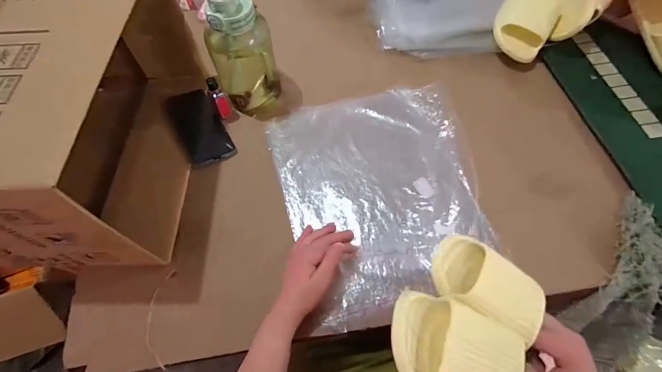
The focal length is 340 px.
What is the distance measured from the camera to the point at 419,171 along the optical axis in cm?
60.3

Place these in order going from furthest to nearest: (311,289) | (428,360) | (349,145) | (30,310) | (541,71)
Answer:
1. (30,310)
2. (541,71)
3. (349,145)
4. (311,289)
5. (428,360)

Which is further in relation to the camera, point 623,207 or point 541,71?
point 541,71

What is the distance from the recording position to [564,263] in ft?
2.116

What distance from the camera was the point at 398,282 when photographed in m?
0.520

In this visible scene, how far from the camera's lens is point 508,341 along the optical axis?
0.340m

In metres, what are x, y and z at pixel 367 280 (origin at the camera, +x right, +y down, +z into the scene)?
(0.056, 0.145, 0.523)

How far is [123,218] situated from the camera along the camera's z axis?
580mm

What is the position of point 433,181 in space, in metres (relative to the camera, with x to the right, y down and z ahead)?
(0.177, -0.009, 0.590)

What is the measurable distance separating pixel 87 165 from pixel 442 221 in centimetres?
48.9

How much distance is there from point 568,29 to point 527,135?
224 millimetres

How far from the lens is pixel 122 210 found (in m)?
0.581

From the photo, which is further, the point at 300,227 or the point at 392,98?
the point at 392,98

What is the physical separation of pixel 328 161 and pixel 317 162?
2.1 centimetres

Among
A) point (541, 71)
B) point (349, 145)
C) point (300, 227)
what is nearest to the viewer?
point (300, 227)

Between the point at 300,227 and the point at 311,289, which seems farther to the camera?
the point at 300,227

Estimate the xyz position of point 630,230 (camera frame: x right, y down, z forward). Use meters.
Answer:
(0.464, 0.069, 0.530)

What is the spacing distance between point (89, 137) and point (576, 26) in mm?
843

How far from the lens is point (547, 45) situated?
734mm

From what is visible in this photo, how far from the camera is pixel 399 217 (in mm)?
567

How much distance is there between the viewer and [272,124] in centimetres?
66.6

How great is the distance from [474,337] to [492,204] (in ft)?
1.526

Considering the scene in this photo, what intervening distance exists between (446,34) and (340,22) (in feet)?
1.615
